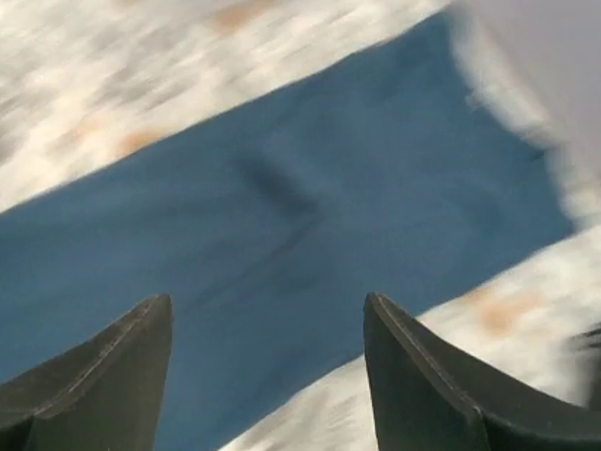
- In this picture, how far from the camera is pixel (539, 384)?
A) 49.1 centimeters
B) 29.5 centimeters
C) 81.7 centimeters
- A
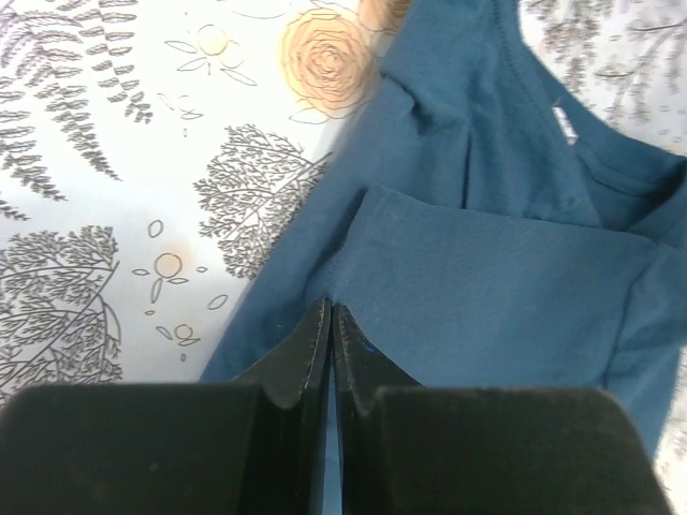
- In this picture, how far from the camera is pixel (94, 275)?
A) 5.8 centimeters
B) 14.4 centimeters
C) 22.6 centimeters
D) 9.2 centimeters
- B
